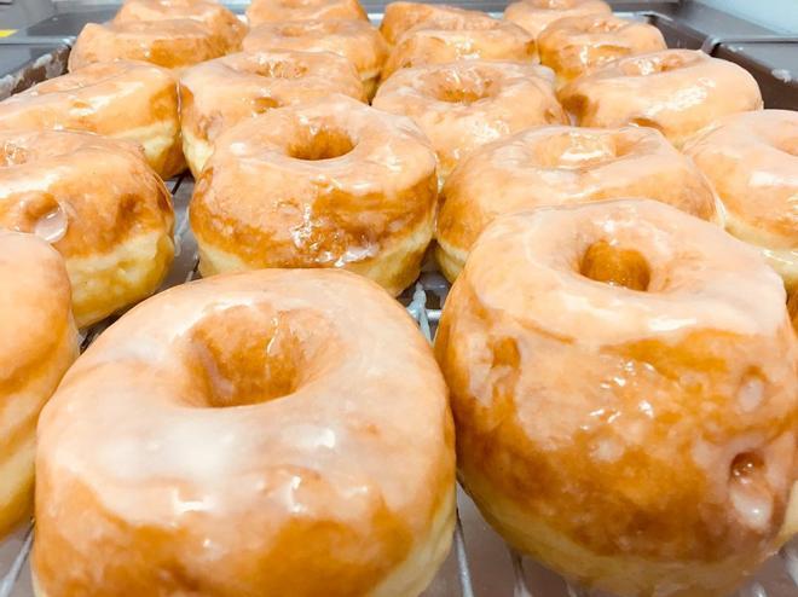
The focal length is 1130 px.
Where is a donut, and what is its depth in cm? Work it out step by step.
Location: (561, 180)
Endpoints: (440, 202), (687, 158)
Span in pixels = √((687 - 440)² + (202 - 158)²) = 251 px
Physical span ≈ 8.8 cm
Distance = focal length × physical span / span in pixels = 1130 × 8.8 / 251 = 39.6 cm
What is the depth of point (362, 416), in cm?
27.4
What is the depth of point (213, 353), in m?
0.31
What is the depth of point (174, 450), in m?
0.27
